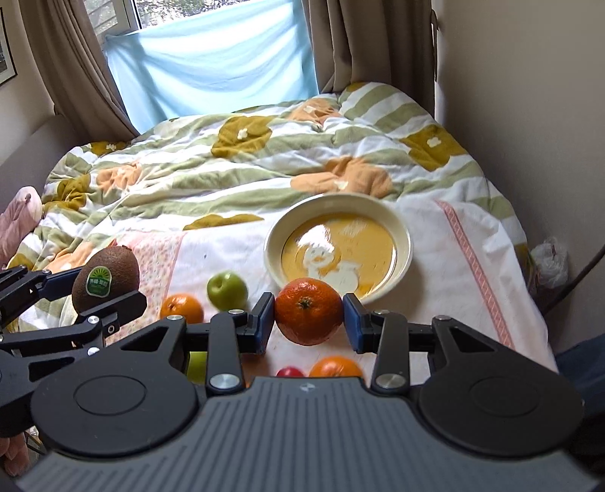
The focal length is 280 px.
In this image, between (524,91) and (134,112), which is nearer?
(524,91)

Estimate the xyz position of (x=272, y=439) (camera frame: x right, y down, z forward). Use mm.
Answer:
(-6, 37, 40)

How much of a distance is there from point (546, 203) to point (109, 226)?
1486mm

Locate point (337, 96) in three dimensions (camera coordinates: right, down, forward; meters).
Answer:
(0.154, -0.652, 1.236)

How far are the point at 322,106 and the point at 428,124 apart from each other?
1.560ft

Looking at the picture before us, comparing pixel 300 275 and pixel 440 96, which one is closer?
pixel 300 275

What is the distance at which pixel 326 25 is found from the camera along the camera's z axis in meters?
0.978

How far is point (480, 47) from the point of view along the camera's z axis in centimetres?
74.5

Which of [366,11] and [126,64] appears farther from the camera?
[126,64]

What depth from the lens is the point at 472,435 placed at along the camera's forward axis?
1.36 inches

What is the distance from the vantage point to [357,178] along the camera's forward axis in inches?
30.52

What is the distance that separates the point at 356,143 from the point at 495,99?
1.902ft

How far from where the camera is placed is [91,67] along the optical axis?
3.207 ft

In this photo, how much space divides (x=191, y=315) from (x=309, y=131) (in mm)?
781

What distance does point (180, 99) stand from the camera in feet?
4.560

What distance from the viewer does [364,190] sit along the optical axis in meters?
0.747

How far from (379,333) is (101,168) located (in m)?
1.385

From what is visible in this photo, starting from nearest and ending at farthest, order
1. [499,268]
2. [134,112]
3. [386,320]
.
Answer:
[386,320] → [499,268] → [134,112]

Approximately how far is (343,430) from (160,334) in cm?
6.6

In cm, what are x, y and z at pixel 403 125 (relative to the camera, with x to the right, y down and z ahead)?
(36.7, -40.4, 96.4)

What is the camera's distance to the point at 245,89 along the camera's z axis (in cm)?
139.4

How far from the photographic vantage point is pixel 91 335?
0.342 feet

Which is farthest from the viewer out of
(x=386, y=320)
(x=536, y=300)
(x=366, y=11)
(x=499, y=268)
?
(x=366, y=11)
